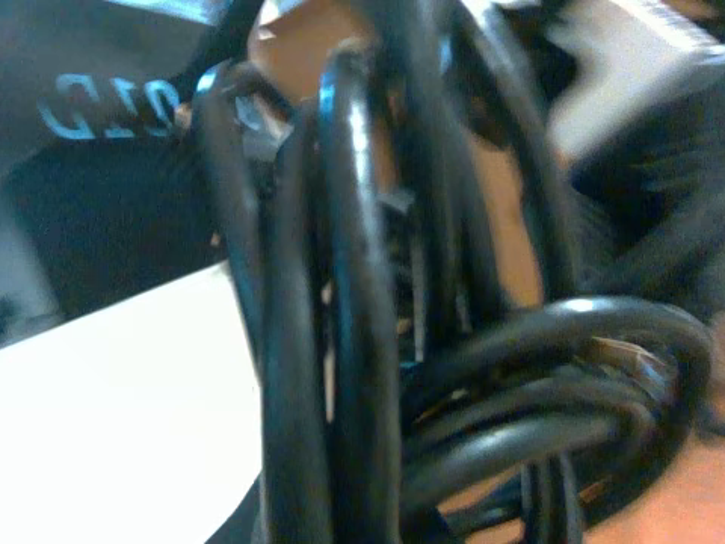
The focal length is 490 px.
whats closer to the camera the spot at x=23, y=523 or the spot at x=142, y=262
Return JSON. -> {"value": "spot at x=23, y=523"}
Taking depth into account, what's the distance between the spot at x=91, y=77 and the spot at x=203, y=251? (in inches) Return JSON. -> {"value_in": 11}
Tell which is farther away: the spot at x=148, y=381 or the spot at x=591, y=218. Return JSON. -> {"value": "spot at x=148, y=381"}
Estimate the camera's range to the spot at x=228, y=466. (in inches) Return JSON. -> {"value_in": 27}
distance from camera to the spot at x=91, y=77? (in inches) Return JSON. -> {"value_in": 26}
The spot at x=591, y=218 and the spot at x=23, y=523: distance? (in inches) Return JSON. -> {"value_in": 22}
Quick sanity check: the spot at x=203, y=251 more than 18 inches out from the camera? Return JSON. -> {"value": true}
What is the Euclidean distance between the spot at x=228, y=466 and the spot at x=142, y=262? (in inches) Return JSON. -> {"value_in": 12}
